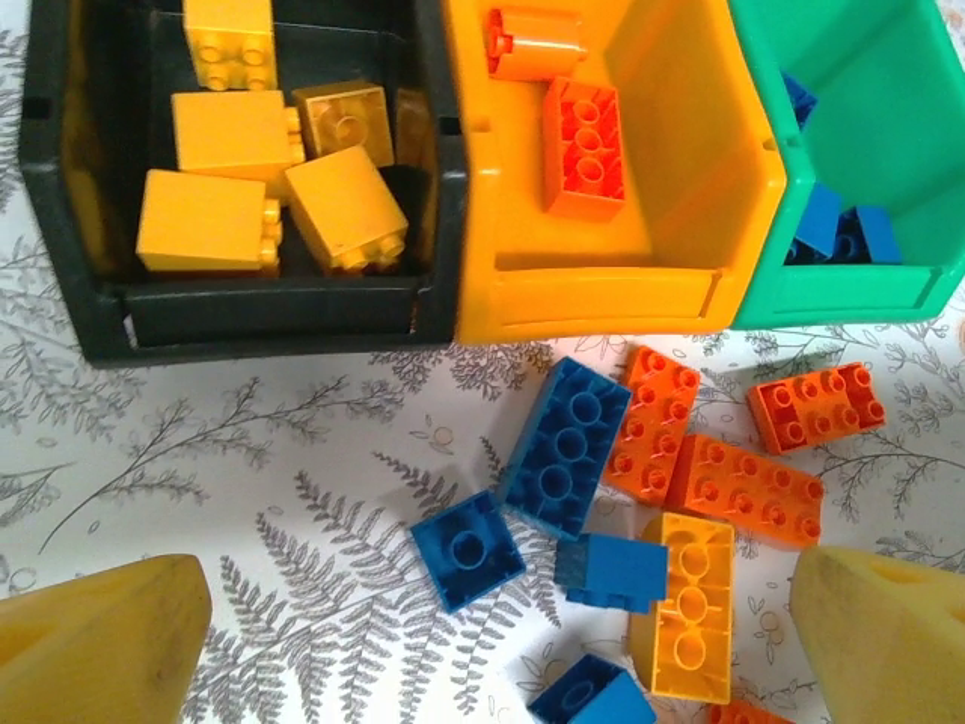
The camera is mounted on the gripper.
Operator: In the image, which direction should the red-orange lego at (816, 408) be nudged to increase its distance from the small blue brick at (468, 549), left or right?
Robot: right
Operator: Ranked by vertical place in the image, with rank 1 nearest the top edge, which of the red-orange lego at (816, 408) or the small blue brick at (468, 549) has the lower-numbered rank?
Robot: the red-orange lego
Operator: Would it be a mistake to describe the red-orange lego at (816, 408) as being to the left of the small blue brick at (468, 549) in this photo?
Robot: yes
